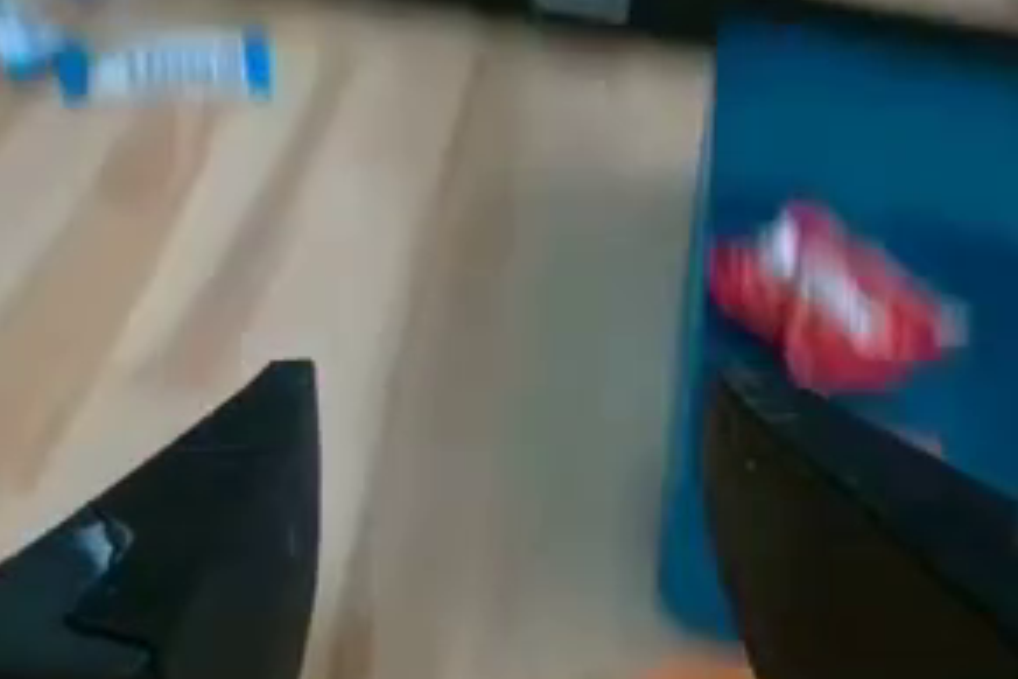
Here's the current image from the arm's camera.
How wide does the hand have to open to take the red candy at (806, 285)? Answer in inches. 2.8 in
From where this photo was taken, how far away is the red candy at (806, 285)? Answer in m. 0.423 m
